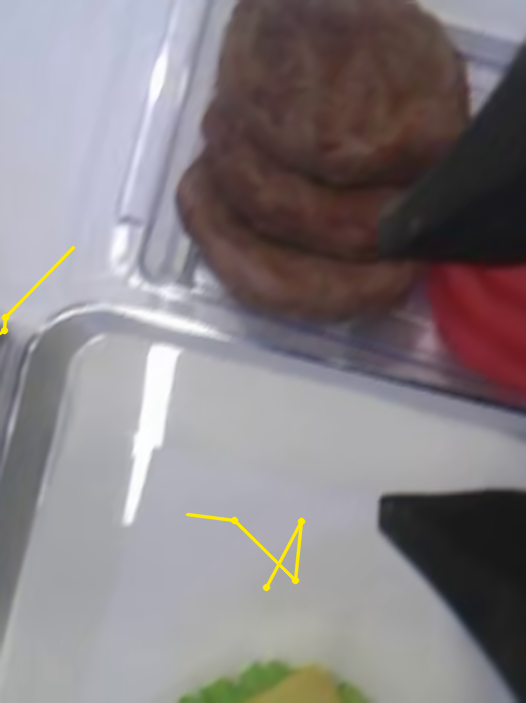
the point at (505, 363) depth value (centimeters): 25
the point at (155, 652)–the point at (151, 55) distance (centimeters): 23
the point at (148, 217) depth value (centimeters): 31
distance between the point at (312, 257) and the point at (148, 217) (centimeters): 9
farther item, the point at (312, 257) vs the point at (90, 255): point at (90, 255)
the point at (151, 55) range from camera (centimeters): 32
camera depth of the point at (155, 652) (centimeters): 32
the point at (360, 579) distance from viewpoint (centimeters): 31
